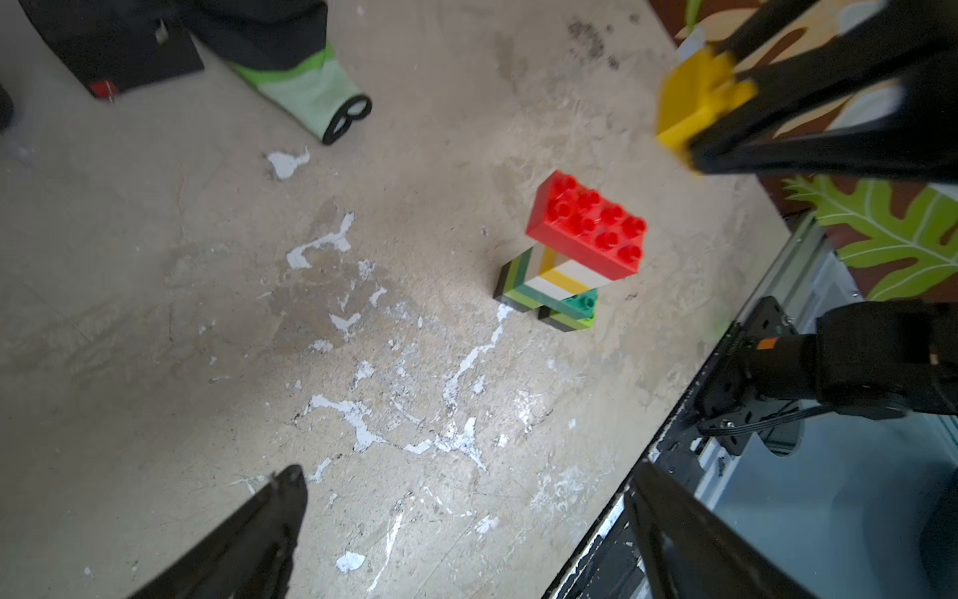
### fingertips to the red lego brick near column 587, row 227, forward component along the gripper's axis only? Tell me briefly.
10.9cm ahead.

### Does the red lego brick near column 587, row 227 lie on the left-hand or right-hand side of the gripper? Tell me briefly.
right

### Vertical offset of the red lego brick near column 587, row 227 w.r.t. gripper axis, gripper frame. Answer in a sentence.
The red lego brick near column 587, row 227 is 3.7cm up.

